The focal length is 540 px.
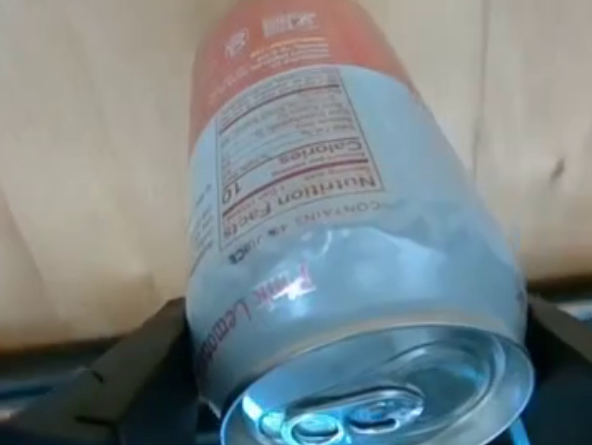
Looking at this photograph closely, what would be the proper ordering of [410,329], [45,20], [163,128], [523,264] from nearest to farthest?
[410,329]
[45,20]
[163,128]
[523,264]

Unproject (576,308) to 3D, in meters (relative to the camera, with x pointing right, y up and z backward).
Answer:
(0.122, -0.037, -0.230)

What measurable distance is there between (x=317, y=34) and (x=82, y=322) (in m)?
0.178

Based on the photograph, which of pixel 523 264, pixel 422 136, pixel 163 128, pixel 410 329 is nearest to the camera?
pixel 410 329

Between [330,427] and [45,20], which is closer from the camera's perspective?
[330,427]

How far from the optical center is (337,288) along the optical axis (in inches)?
3.10

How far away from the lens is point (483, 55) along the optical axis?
191mm

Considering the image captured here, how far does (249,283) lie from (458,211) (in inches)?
1.43

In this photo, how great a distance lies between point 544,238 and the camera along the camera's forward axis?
23.3 centimetres

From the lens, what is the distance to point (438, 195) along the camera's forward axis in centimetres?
9.0

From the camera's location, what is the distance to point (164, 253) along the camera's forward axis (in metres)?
0.227

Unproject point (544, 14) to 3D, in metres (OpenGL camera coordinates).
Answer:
(0.085, 0.071, -0.185)

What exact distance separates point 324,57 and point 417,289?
62 millimetres

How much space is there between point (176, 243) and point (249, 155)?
13.3 centimetres

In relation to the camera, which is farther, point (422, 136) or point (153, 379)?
point (422, 136)

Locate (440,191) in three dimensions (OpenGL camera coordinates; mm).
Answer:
(24, 5, -91)

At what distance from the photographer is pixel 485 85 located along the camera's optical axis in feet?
0.646

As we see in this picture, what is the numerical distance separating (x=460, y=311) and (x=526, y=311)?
0.083 feet

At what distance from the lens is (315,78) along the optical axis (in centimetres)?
11.2

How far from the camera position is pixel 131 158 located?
0.669 feet

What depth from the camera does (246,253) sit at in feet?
0.283

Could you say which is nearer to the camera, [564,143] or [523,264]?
[564,143]

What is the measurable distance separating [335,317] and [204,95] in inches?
2.88
